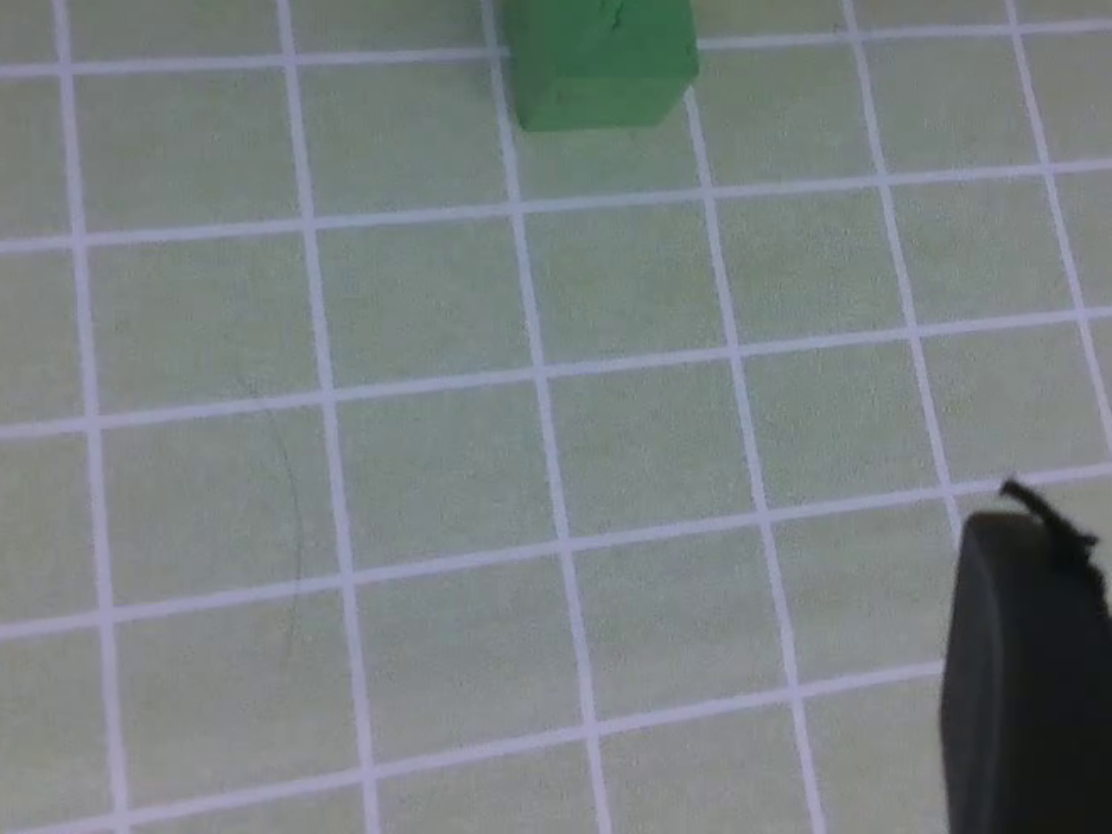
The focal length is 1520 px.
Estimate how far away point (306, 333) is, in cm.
33.7
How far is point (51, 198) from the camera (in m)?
0.330
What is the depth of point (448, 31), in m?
0.365
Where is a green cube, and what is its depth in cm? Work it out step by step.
Location: (601, 31)
Edge pixels: (507, 37), (696, 27)
Span in pixels = √((696 - 507)² + (37 - 27)²) = 189 px
Actual span ≈ 4.4 cm
Distance from the camera = focal length · actual span / span in pixels = 1520 · 4.4 / 189 = 35.4 cm
